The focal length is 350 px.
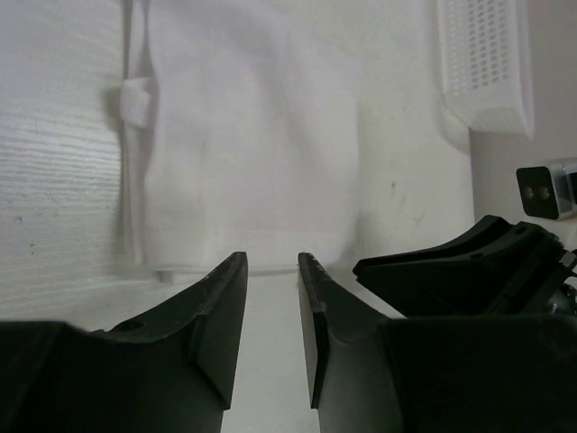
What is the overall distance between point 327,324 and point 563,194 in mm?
248

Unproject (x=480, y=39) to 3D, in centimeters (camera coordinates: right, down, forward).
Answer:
(29.4, -26.9, 51.3)

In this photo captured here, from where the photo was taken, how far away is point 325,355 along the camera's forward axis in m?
0.075

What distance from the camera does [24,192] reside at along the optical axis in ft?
0.441

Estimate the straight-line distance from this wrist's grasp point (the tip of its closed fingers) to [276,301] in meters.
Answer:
0.098

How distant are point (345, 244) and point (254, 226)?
0.372 feet

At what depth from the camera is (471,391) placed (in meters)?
0.029

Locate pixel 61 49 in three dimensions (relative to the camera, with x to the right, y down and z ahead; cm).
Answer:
(-9.3, -7.3, 14.6)

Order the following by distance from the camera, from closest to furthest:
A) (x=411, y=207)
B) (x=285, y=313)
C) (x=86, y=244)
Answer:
(x=86, y=244)
(x=285, y=313)
(x=411, y=207)

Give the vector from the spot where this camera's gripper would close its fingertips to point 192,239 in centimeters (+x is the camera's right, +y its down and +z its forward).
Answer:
(-4.4, -0.7, 4.1)

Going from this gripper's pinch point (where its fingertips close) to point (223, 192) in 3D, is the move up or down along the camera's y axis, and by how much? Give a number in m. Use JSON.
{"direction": "up", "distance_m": 0.034}

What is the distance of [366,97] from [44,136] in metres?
0.296

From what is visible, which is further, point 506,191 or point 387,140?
point 506,191

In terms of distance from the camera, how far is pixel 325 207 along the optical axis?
0.955 ft

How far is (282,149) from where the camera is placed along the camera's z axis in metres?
0.252

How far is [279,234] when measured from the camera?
0.804ft

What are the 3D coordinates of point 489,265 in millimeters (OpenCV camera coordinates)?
(134, 29, 225)

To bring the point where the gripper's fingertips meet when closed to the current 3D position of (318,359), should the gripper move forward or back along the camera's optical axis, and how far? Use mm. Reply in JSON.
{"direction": "back", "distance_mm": 65}

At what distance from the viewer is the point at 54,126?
143mm

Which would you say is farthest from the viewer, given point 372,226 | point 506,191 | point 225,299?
point 506,191

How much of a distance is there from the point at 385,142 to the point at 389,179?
4.1cm

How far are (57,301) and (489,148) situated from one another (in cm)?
79.3

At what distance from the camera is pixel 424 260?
24.9 cm

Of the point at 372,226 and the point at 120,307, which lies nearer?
the point at 120,307

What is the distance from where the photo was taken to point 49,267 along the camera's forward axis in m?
0.140

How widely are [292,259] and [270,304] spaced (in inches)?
1.49

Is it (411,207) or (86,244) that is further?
(411,207)
